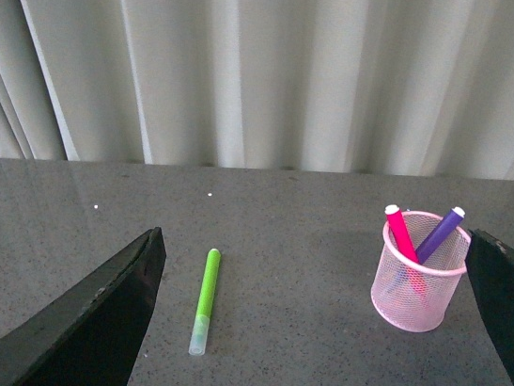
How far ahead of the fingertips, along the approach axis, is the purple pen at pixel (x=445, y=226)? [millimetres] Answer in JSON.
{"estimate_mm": 203}

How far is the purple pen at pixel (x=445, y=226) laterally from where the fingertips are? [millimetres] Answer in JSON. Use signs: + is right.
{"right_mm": 152}

